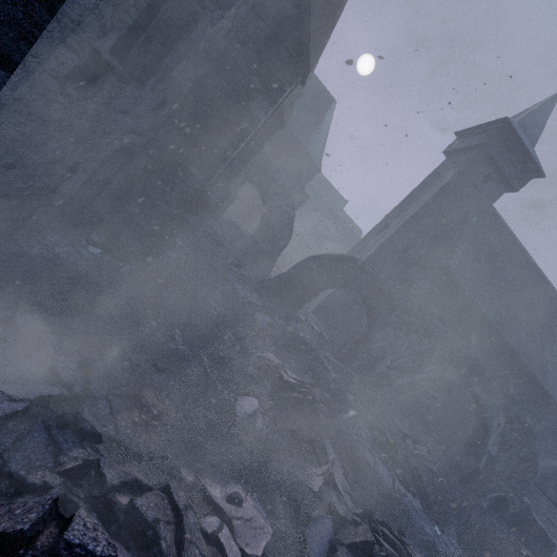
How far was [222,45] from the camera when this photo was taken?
5.04 metres

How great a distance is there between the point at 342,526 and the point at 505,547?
11.7 m

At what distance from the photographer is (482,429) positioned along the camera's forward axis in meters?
13.9

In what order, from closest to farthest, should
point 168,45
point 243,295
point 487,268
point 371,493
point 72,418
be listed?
point 72,418 → point 168,45 → point 371,493 → point 243,295 → point 487,268

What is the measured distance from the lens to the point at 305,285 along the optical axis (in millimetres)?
12258

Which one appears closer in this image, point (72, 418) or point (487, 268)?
point (72, 418)

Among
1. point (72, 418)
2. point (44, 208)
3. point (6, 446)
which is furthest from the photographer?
point (44, 208)

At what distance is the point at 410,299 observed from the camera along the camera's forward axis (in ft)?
41.1

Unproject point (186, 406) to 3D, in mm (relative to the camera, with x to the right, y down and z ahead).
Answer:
(-1192, 1663, 4001)

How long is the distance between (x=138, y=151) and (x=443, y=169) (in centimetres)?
1940

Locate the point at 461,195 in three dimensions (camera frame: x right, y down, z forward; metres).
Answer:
(10.77, -4.87, 17.70)

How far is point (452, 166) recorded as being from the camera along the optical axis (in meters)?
18.4

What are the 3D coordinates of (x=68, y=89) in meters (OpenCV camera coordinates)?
(-2.15, -1.94, 3.17)

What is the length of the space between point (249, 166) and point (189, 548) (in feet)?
39.8

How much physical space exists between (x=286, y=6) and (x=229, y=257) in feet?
25.7

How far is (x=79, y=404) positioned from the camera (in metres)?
2.84

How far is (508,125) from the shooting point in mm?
16431

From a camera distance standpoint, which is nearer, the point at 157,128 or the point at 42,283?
the point at 42,283

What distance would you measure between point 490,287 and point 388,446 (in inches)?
506

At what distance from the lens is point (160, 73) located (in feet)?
14.0

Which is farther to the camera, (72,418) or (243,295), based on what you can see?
(243,295)

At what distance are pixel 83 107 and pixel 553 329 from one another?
2719cm

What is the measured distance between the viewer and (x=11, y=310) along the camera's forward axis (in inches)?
133
